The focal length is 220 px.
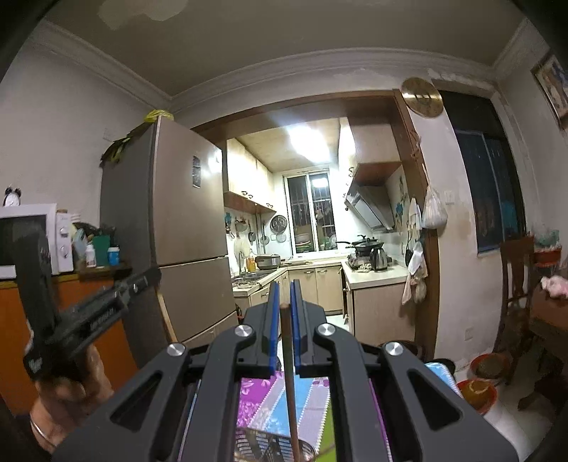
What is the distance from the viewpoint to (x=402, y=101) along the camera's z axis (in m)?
1.16

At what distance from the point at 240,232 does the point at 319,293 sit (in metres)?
1.39

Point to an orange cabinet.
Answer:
(105, 343)

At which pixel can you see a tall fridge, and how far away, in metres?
(170, 241), 0.849 metres

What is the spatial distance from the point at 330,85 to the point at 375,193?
1202 millimetres

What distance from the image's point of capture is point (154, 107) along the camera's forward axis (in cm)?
136.1

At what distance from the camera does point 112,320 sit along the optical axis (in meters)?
0.11

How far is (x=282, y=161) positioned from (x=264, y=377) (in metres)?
3.26

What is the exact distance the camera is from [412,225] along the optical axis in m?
1.30

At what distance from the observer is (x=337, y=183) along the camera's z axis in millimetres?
3446

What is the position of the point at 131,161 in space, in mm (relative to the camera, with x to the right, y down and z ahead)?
(-774, -372, 849)

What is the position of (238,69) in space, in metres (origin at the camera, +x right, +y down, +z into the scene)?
(-0.388, -1.347, 1.370)

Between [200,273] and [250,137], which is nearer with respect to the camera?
[200,273]

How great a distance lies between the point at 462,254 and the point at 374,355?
1517 millimetres

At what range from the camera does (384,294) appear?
4.776 ft

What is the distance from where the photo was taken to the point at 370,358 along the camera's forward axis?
6.8 cm

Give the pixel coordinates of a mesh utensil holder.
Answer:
(262,444)

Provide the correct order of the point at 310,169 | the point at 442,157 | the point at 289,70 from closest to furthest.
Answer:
1. the point at 442,157
2. the point at 289,70
3. the point at 310,169

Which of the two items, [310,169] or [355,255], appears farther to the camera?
[310,169]

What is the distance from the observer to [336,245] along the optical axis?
3.47 m
